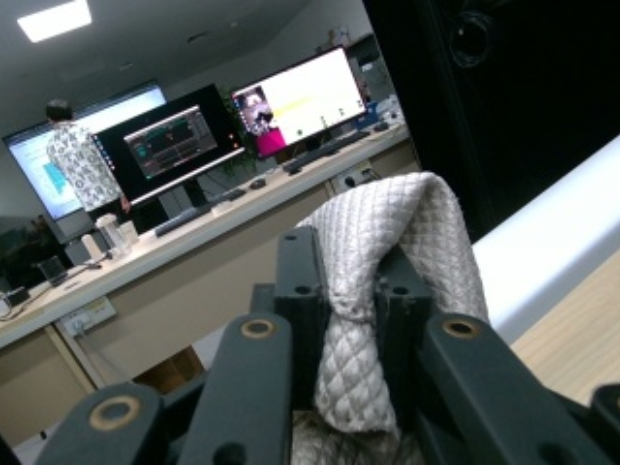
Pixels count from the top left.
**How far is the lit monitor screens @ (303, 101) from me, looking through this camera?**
2.1 metres or so.

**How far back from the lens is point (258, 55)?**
It's 5.8 metres away.

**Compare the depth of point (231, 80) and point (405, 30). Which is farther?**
Probably point (231, 80).

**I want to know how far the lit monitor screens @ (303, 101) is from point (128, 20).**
It comes to 3.4 metres.

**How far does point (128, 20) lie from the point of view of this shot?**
That's 4.4 metres.

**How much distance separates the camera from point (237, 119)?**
Roughly 2.1 metres.

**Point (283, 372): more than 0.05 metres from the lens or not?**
yep

